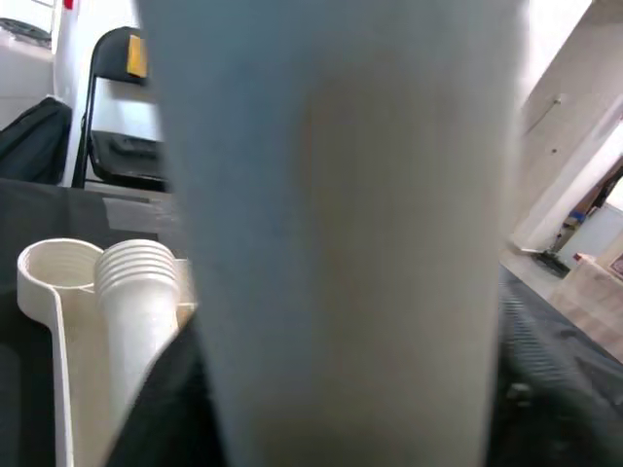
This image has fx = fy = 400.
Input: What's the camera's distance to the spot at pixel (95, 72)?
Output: 1.168 m
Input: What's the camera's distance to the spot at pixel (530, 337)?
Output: 0.066 m
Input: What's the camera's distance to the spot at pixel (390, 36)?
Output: 0.047 m
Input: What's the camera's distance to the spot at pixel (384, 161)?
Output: 0.050 m
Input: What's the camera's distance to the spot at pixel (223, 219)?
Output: 0.057 m
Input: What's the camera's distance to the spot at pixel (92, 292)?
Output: 0.275 m
